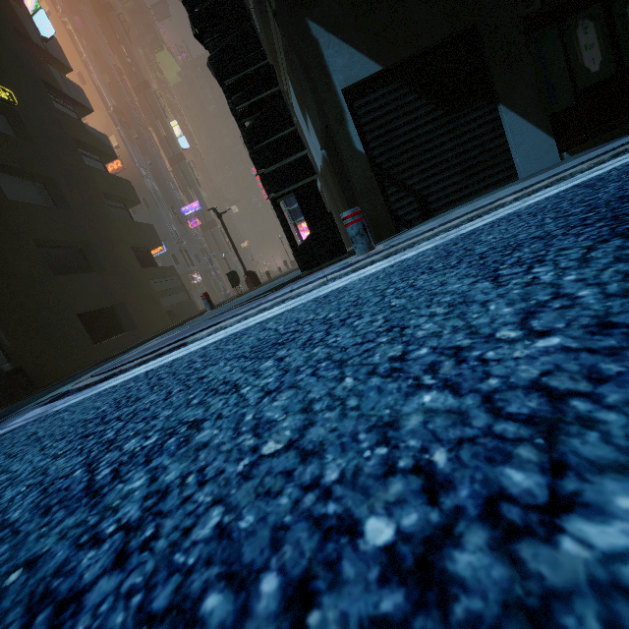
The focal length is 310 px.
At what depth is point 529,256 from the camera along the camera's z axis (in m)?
1.07

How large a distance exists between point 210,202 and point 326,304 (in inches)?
2779

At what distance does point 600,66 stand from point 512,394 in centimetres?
798

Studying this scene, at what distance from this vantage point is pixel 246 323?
8.95 ft

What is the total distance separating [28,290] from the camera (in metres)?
10.6

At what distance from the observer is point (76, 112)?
18.6 meters

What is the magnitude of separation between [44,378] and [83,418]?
11.0 metres

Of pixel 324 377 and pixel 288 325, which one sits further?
pixel 288 325

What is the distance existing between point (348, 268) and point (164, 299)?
18052 mm

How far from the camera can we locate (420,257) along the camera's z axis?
2070 millimetres

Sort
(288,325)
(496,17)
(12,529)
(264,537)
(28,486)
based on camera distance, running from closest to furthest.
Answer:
(264,537)
(12,529)
(28,486)
(288,325)
(496,17)

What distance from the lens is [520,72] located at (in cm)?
505

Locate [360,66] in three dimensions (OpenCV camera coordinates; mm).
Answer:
(737, -4001, 5070)

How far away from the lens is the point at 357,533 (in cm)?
35

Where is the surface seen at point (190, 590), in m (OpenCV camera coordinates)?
(-0.15, 0.33, 0.37)

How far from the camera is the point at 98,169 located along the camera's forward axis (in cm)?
1766

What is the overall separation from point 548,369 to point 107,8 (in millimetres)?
57465

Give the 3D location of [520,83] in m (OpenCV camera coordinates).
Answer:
(3.32, -3.74, 5.08)

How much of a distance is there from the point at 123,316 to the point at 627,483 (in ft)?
58.0

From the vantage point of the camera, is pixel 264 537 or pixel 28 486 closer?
pixel 264 537

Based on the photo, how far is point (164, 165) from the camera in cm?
3831

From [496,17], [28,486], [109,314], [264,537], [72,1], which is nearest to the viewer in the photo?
[264,537]

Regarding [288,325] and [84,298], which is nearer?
[288,325]
